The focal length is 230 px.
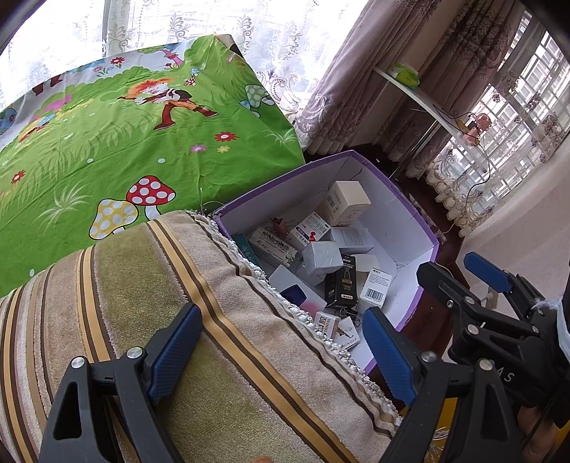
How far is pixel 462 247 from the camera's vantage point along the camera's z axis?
134.7 centimetres

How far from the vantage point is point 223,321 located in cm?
10.3

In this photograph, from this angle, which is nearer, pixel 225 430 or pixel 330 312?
pixel 225 430

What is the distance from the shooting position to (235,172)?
11.33 inches

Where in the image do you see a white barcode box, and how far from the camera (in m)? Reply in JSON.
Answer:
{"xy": [376, 287], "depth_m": 0.332}

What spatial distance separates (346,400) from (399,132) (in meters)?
1.767

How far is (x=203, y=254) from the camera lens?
0.147m

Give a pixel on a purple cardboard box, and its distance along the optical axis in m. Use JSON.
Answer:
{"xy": [396, 226], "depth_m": 0.408}

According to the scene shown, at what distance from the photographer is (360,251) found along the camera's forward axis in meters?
0.392

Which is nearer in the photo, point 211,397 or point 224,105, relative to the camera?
point 211,397

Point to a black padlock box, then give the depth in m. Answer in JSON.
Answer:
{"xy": [343, 283], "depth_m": 0.328}

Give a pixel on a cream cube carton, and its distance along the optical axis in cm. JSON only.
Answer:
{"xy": [350, 202], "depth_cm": 34.0}

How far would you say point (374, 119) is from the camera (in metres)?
1.313

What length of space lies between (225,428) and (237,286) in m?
0.083

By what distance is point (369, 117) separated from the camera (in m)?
1.259

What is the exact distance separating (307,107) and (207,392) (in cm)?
122.4

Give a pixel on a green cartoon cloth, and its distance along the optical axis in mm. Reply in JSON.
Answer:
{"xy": [120, 138], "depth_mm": 266}

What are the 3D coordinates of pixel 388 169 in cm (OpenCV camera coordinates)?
(77.9, -47.7, 154.8)

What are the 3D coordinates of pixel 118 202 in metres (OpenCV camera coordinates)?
(-0.196, -0.038, 0.215)

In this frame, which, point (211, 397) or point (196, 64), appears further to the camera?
point (196, 64)

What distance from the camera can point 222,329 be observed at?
99mm

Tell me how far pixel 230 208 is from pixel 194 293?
153mm
